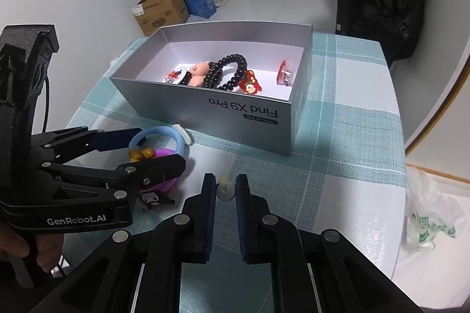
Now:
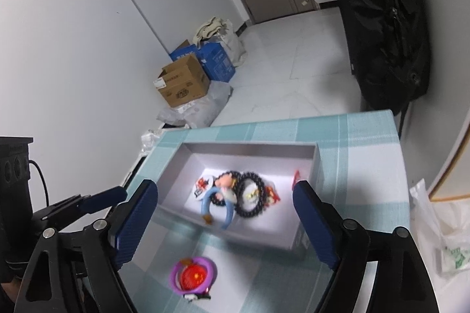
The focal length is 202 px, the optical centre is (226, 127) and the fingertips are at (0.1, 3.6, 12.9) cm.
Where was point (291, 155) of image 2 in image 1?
[281, 38]
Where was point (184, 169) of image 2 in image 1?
[157, 57]
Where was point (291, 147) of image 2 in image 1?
[283, 26]
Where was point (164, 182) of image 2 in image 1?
[134, 63]
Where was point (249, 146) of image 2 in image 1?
[237, 26]
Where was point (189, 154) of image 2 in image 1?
[165, 43]
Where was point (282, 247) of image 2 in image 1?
[275, 99]
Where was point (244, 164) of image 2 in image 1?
[225, 51]
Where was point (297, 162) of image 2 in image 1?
[286, 51]
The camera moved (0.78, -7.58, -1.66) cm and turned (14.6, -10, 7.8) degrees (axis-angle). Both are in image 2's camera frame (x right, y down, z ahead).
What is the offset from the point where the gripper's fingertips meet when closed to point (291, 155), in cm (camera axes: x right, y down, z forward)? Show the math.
Match in image 1: (281, 38)
Lens distortion: too large to triangulate
Estimated depth ≈ 19.7 cm
Right of the camera ≈ 6.7 cm
Down from the camera ≈ 2.8 cm
From the fingertips = (right, down, depth) - fingertips = (6.7, 2.8, 19.7) - (0.1, 3.6, 12.9) = (6.6, -0.8, 6.8) cm
Would closing now pinch that exact spot? no
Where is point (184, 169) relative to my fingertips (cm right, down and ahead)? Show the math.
Match in image 1: (157, 57)
Lens distortion: too large to triangulate
Estimated depth ≈ 27.6 cm
Right of the camera ≈ -5.9 cm
Down from the camera ≈ 5.9 cm
From the fingertips = (right, down, depth) - fingertips = (-5.9, 5.9, 27.6) - (0.1, 3.6, 12.9) = (-6.0, 2.3, 14.7) cm
Would closing now pinch that exact spot? no
